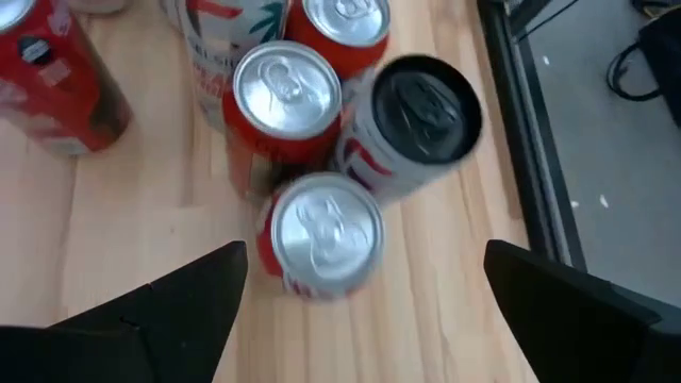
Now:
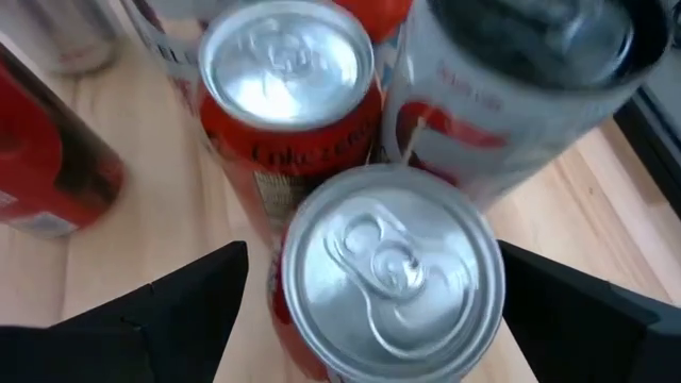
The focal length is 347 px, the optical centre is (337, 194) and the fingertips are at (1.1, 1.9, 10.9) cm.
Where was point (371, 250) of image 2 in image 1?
[320, 219]
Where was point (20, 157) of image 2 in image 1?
[72, 98]
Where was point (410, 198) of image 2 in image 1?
[347, 195]
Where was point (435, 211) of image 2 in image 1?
[358, 204]
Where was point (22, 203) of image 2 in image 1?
[61, 129]
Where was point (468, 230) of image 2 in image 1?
[373, 217]
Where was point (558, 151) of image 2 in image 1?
[420, 184]
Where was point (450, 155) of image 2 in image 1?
[369, 172]
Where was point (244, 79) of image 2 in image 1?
[258, 95]
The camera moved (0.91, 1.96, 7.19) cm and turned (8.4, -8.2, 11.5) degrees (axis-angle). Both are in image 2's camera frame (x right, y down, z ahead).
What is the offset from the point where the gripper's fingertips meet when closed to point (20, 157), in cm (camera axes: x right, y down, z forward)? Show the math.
In image 1: (72, 98)
Lens distortion: small
Without the rotation = (72, 98) rotated by (-8.4, 8.2, -11.5) degrees = (140, 201)
Shift in x = 140 − 20 = 120 px
Pixels from centre = 140 − 337 = -197 px
Depth = (focal length × move right − pixels from centre × move ahead) / shift = (347 × 0.91 − (-197) × 7.19) / 120 = (315.77 − (-1416.43)) / 120 = 1732.2 / 120 = 14.4 cm
Right of the camera ≈ -13.3 cm
Down from the camera ≈ -1.6 cm
Offset = (right, down, depth) − fingertips = (-13.3, -1.6, 14.4) − (1.1, 1.9, 10.9) = (-14.4, -3.5, 3.5) cm
If I closed now, would that point be between the fingertips? no
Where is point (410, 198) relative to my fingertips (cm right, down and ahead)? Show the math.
In image 1: (347, 195)
Lens distortion: small
Without the rotation = (347, 195) rotated by (-8.4, 8.2, -11.5) degrees = (403, 239)
Shift in y = 239 − 198 = 41 px
Pixels from centre = 239 − 194 = 45 px
Depth = (focal length × move down − pixels from centre × move ahead) / shift = (347 × 1.96 − 45 × 7.19) / 41 = (680.12 − 323.55) / 41 = 356.57 / 41 = 8.7 cm
Right of the camera = (x − centre x) × depth / focal length = (410 − 337) × 8.7 / 347 = 1.8 cm
Down from the camera = (y − centre y) × depth / focal length = (198 − 194) × 8.7 / 347 = 0.1 cm
Offset = (right, down, depth) − fingertips = (1.8, 0.1, 8.7) − (1.1, 1.9, 10.9) = (0.7, -1.8, -2.2) cm
If I closed now, would that point be between the fingertips? no
